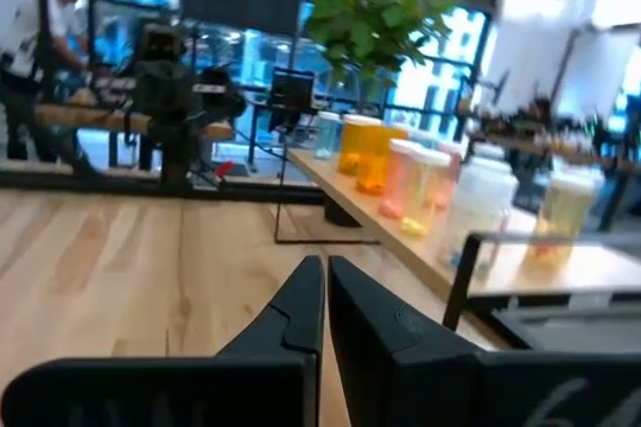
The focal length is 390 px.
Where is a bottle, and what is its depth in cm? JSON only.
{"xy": [429, 178], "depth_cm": 27.9}
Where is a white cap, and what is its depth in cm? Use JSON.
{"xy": [425, 155], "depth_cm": 27.7}
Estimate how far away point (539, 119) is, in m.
3.667
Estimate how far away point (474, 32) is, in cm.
424.2
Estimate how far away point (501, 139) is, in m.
3.625
